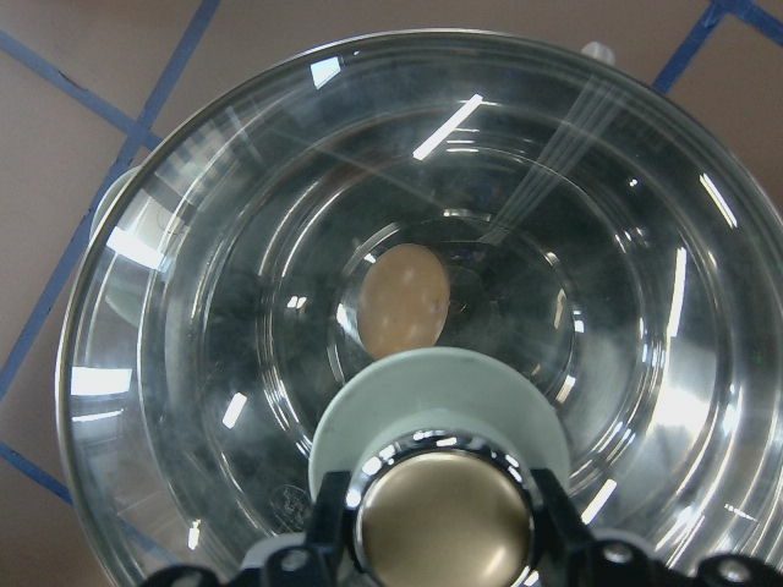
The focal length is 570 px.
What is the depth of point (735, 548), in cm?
19.0
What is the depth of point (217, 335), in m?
0.24
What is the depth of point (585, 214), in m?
0.26
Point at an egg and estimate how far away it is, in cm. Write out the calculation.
Position in the image: (404, 296)
Opposite edges: (359, 308), (449, 286)
Size in pixels = √((449 - 359)² + (308 - 286)²) = 93 px
Real size ≈ 4.6 cm
Depth = focal length · real size / size in pixels = 570 · 4.6 / 93 = 28.2 cm
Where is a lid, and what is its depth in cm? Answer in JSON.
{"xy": [607, 247], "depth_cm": 25.9}
